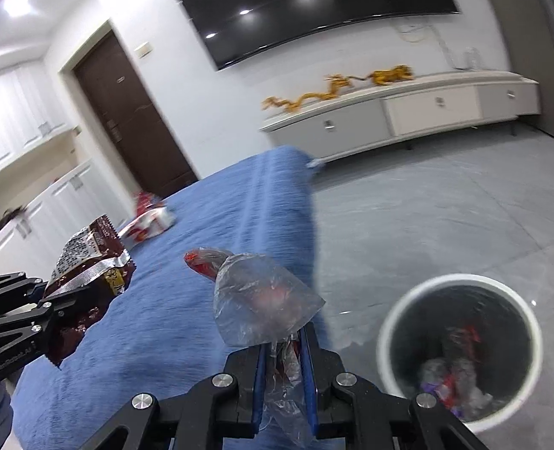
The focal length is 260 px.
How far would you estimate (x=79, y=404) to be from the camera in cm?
17.2

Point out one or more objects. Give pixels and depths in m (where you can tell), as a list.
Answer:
- white-rimmed trash bin [388,328]: 0.336 m
- crumpled clear plastic bag [261,303]
- low white cabinet [415,111]: 1.175 m

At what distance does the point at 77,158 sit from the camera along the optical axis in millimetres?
2115

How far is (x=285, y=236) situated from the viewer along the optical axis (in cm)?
27.2

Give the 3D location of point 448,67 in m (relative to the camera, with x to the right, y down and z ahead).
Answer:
(1.064, -1.070, 1.193)

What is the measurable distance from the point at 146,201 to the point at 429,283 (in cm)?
52.6

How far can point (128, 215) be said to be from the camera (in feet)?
8.02

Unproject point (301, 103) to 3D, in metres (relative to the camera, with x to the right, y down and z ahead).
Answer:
(0.133, -0.698, 1.378)

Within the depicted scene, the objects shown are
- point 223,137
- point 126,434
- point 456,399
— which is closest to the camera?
point 126,434

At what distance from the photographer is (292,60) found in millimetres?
1331

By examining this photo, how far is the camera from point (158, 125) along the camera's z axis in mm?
2175

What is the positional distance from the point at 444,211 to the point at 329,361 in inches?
40.01

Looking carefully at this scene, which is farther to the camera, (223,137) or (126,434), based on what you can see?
(223,137)

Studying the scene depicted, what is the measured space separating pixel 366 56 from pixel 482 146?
0.85 m

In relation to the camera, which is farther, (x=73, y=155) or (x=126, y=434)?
(x=73, y=155)

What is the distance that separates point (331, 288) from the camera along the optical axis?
80.9 cm

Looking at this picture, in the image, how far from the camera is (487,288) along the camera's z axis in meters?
0.31

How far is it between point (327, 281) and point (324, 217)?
1.277 feet
